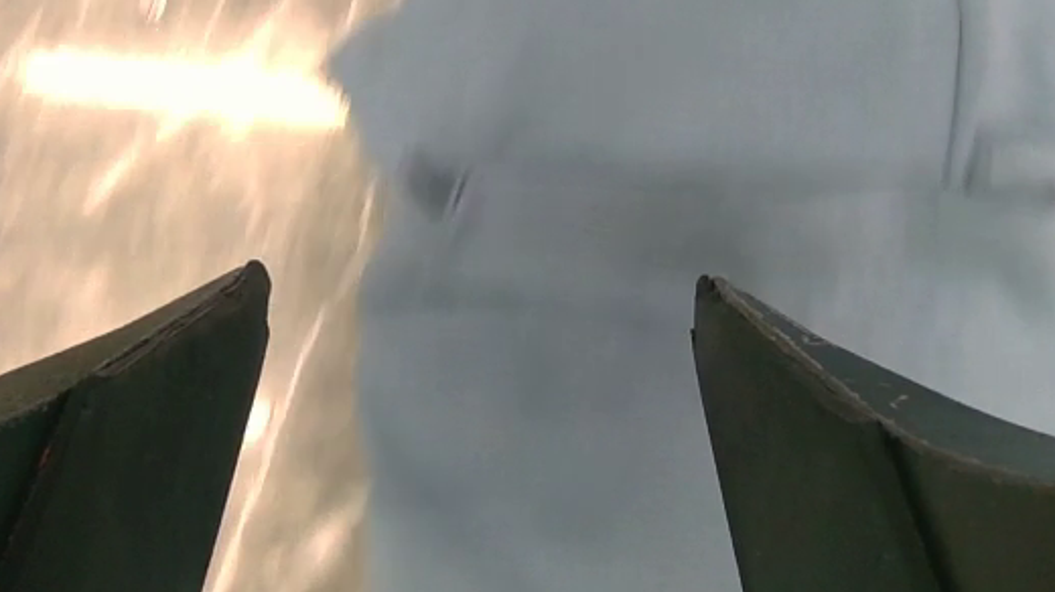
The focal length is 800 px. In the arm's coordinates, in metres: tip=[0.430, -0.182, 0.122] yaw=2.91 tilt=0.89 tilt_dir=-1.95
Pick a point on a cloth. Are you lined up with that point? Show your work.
Cloth: pixel (782, 9)
Going straight down, the gripper lands at: (433, 247)
Offset right in the picture ≈ 0.117 m
Offset up in the picture ≈ 0.082 m
Picture right, in the arm's axes = (cos(yaw), sin(yaw)) = (cos(2.91), sin(2.91)) = (-0.973, 0.230)
Picture up, in the arm's axes = (-sin(yaw), cos(yaw)) = (-0.230, -0.973)
Move = offset right × picture right + offset up × picture up = 0.117 × (-0.973, 0.230) + 0.082 × (-0.230, -0.973) = (-0.133, -0.053) m
Goal = tip + move = (0.430, -0.182) + (-0.133, -0.053) = (0.297, -0.235) m
Length of the move = √((-0.133)² + (-0.053)²) = 0.143 m
Lined up (within 0.02 m)? 0.143 ≥ 0.02, so no
